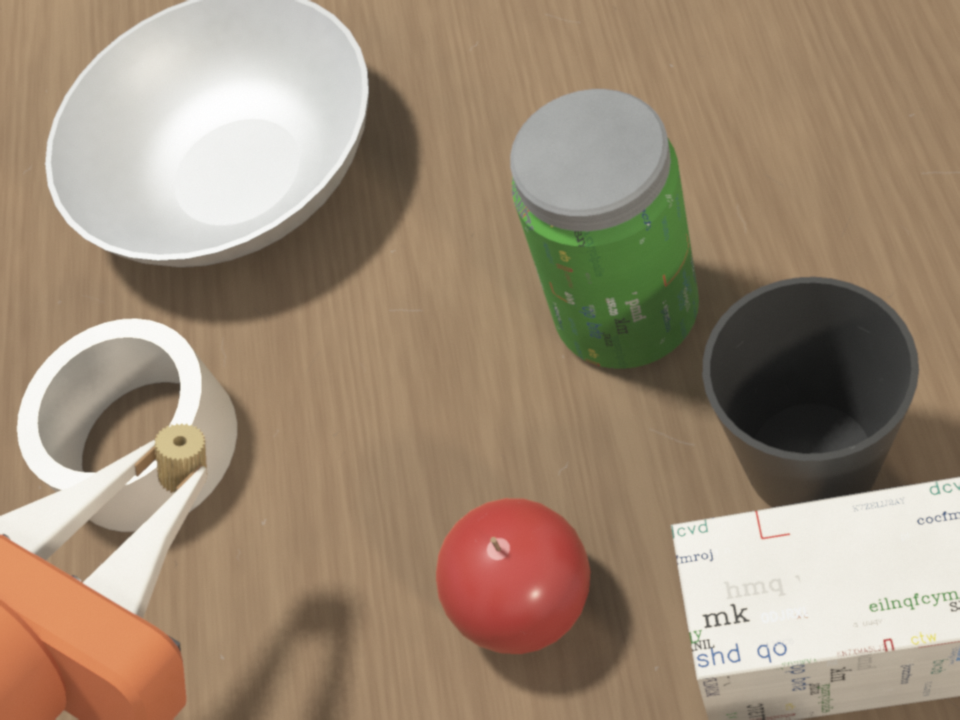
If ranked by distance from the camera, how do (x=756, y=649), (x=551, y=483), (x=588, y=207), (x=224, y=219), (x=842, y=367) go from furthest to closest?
1. (x=224, y=219)
2. (x=551, y=483)
3. (x=842, y=367)
4. (x=588, y=207)
5. (x=756, y=649)

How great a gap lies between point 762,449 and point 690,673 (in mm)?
116

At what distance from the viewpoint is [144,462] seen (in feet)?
1.881

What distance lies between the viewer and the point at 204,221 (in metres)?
0.782

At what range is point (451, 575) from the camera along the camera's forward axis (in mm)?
585

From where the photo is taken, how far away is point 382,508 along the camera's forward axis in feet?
2.201

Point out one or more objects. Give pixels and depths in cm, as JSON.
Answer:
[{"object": "cup", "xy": [810, 386], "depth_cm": 63.4}]

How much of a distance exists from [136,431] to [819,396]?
13.82 inches

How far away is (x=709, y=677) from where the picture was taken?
519 mm

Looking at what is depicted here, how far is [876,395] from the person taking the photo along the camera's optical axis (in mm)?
604

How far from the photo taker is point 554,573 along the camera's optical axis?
0.577 metres

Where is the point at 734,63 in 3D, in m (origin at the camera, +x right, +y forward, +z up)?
(0.141, 0.760, 0.164)

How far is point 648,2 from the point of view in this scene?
2.611ft

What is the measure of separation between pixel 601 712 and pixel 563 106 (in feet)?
0.869

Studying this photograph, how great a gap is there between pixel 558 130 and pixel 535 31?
0.232 m

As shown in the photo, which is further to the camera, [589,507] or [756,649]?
[589,507]

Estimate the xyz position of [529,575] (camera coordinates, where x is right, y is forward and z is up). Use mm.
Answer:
(21, 573, -90)

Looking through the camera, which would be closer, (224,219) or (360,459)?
(360,459)
